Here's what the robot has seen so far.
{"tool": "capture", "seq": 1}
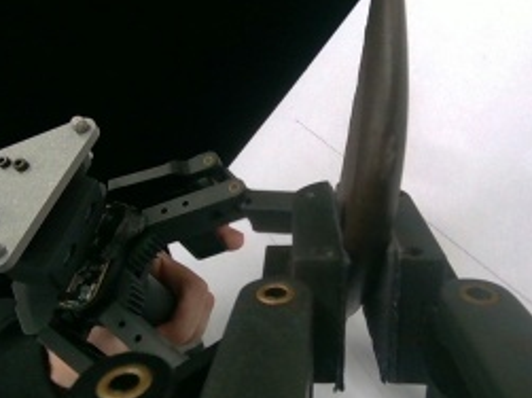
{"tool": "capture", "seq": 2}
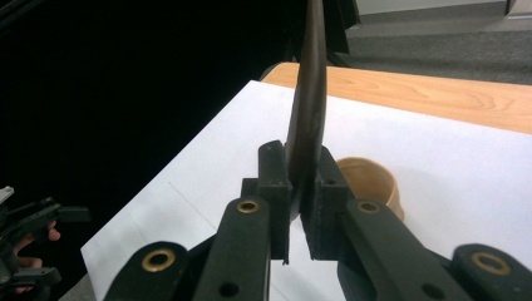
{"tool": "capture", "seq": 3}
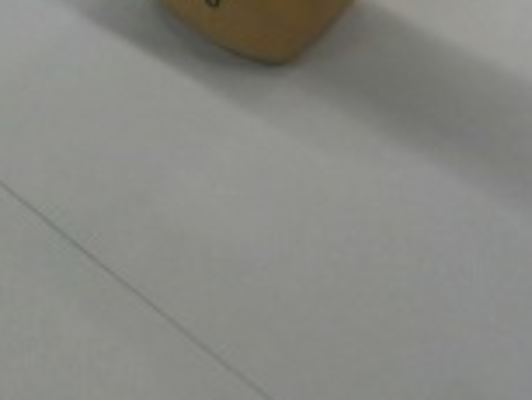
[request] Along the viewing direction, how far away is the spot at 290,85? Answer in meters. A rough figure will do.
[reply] In this image, the depth of the spot at 290,85 is roughly 0.28 m.
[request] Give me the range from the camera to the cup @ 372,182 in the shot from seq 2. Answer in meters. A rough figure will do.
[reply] Seen from the camera, the cup @ 372,182 in the shot from seq 2 lies at a depth of 0.29 m.
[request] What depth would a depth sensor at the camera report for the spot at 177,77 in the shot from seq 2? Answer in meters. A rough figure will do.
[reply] The spot at 177,77 in the shot from seq 2 has a depth from the camera of 1.18 m.
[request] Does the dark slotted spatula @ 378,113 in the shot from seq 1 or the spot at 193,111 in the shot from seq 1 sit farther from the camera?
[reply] Of the dark slotted spatula @ 378,113 in the shot from seq 1 and the spot at 193,111 in the shot from seq 1, the one farther from the camera is the spot at 193,111 in the shot from seq 1.
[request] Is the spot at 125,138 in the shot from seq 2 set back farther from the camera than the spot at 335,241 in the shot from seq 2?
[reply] yes
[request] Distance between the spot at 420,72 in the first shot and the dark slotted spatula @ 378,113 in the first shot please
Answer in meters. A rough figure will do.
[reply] From the spot at 420,72 in the first shot to the dark slotted spatula @ 378,113 in the first shot it is 0.32 m.
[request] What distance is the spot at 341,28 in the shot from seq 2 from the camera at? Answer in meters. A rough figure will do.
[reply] The depth of the spot at 341,28 in the shot from seq 2 is 1.33 m.
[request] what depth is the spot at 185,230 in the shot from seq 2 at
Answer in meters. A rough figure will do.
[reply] Looking through the camera, the spot at 185,230 in the shot from seq 2 is about 0.44 m away.
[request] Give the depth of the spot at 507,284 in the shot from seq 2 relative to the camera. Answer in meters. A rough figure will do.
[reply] Along the camera's viewing axis, the spot at 507,284 in the shot from seq 2 is 0.05 m out.
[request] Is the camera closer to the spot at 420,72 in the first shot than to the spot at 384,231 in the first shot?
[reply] no
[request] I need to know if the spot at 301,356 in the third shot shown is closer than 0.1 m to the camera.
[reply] no
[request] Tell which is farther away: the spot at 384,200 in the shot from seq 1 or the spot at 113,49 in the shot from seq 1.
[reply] Given the spot at 384,200 in the shot from seq 1 and the spot at 113,49 in the shot from seq 1, the farther one from the lens is the spot at 113,49 in the shot from seq 1.
